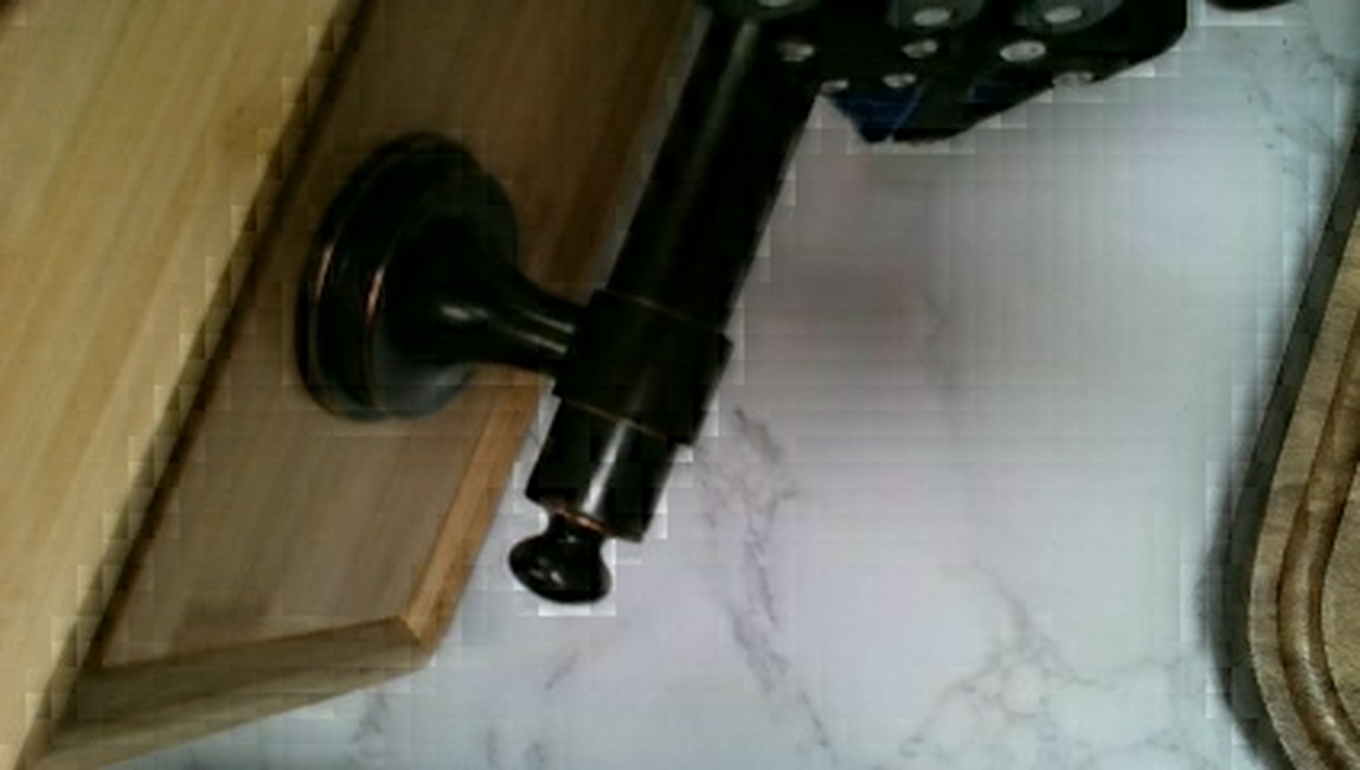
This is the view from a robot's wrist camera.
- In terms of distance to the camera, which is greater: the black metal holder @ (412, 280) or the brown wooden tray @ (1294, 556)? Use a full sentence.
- Comparing how far the black metal holder @ (412, 280) and the brown wooden tray @ (1294, 556) are from the camera, the farther is the brown wooden tray.
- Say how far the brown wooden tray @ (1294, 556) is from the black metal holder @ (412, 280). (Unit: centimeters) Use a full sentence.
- The 3D distance between the brown wooden tray @ (1294, 556) and the black metal holder @ (412, 280) comes to 18.0 cm.
